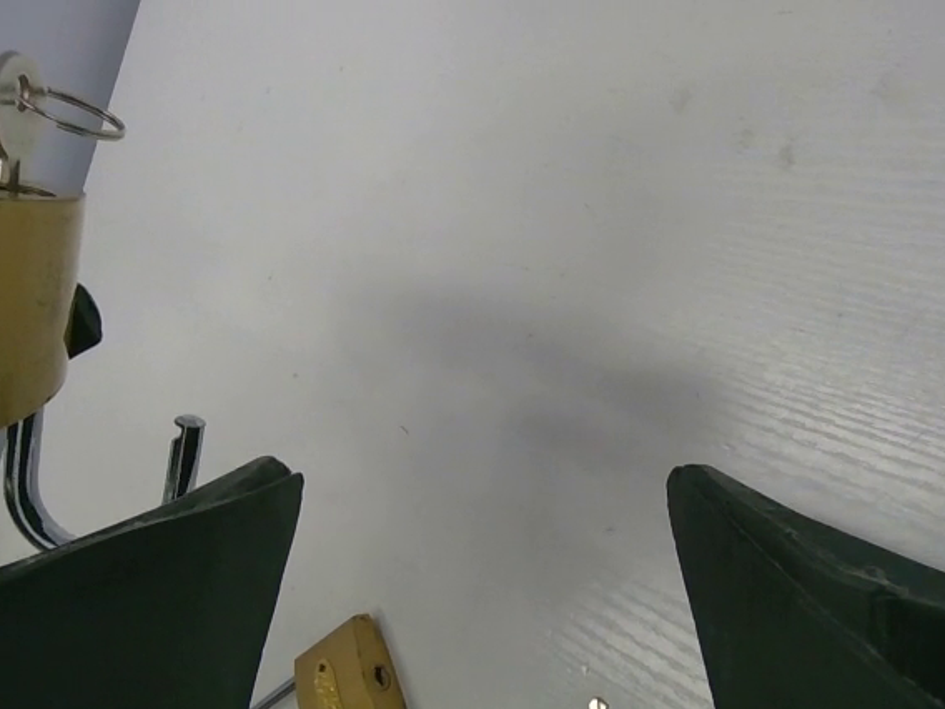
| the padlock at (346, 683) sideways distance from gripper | 2 inches to the left |
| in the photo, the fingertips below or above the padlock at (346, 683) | above |
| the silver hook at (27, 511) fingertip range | 4 inches |
